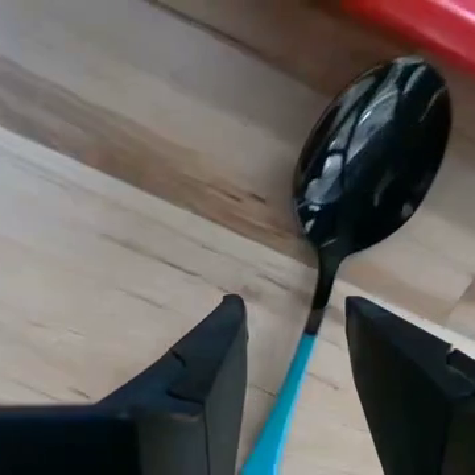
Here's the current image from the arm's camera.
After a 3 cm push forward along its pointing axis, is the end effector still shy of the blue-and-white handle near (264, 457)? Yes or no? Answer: no
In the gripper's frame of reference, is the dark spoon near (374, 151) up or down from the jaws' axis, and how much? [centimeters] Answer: The TCP, moving up or down in the gripper's own frame to center on the dark spoon near (374, 151), needs to go 4.0 cm up.
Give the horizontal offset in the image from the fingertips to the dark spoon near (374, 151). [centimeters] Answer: Roughly 1.6 cm right for the dark spoon near (374, 151).
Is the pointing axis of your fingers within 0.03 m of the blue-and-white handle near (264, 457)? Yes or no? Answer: no
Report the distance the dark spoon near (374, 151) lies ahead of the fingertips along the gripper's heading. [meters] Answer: About 0.006 m along the axis.
